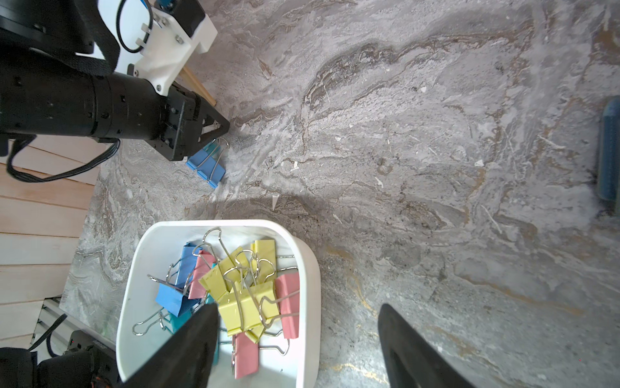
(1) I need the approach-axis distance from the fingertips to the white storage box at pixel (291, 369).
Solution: Approximately 56 mm
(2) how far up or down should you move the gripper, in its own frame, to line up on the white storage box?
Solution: 156 mm down
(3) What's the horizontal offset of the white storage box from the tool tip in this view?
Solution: 7 mm left
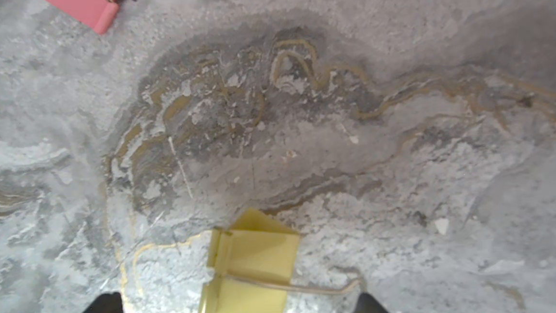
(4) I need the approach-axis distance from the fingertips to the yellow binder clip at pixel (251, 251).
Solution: Approximately 19 mm
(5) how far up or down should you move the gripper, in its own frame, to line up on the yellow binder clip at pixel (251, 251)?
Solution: 2 mm up
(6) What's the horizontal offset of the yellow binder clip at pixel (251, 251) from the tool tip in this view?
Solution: 4 mm right
